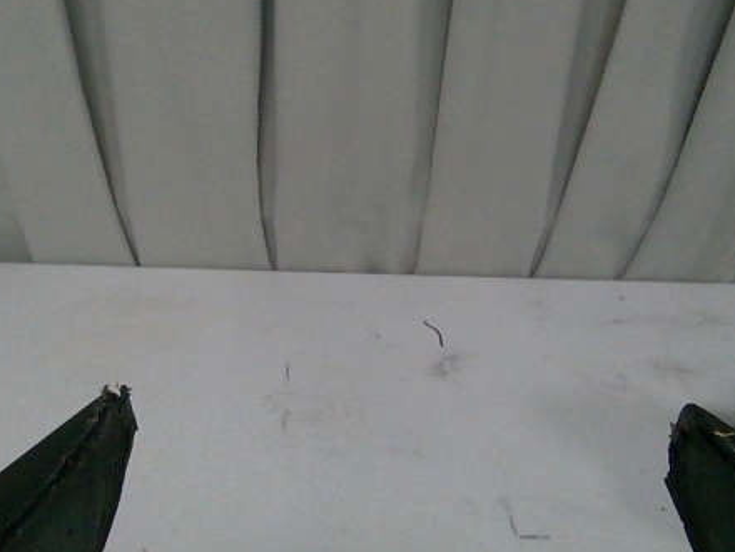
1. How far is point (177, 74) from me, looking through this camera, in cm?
48.5 cm
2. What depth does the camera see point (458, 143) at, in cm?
52.9 cm
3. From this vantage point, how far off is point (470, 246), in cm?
60.4 cm
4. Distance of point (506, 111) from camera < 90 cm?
yes
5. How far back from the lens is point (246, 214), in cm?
57.0 cm
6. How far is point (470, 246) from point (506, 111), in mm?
136 mm
